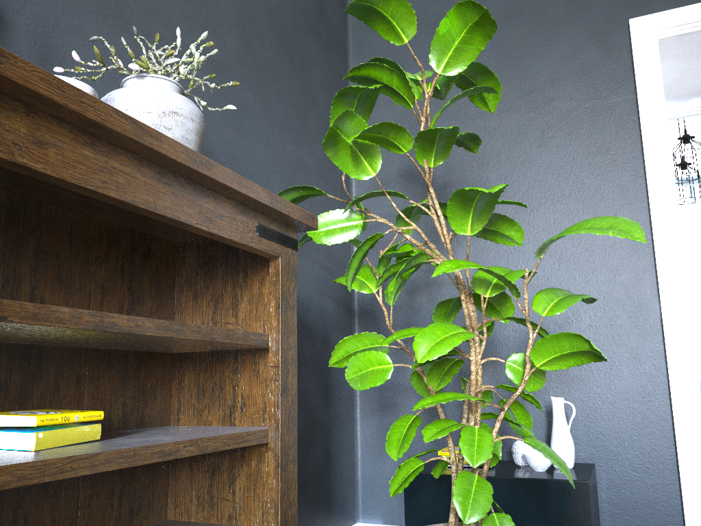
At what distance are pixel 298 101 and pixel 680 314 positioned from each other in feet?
5.95

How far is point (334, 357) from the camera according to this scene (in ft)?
6.64

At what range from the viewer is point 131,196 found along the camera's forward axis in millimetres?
1076

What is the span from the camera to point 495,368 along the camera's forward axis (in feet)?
8.87

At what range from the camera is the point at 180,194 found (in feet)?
3.94

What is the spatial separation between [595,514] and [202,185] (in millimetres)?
1778

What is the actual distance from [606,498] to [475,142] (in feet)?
5.03

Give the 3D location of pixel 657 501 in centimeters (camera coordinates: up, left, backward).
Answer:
(-89, -120, -238)

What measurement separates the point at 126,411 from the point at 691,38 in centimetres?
282

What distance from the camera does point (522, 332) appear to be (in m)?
2.68

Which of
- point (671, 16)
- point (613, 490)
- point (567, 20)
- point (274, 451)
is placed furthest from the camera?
point (567, 20)

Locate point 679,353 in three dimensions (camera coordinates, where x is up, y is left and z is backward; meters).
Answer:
(-0.32, -1.30, -2.39)

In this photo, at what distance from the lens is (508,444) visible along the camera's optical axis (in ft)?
8.64

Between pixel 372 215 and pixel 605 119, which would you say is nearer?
pixel 372 215

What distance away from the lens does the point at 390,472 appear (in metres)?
2.82

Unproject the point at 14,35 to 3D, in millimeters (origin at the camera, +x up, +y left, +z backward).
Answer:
(538, 763, -1376)

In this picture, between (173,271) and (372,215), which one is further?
(372,215)

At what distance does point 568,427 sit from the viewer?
7.59 feet

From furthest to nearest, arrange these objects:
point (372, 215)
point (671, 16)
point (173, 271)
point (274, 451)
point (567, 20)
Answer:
point (567, 20), point (671, 16), point (372, 215), point (173, 271), point (274, 451)

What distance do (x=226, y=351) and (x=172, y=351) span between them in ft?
0.46

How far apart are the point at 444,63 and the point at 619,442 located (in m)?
1.68

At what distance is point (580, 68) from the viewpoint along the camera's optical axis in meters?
2.77

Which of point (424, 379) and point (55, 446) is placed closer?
point (55, 446)
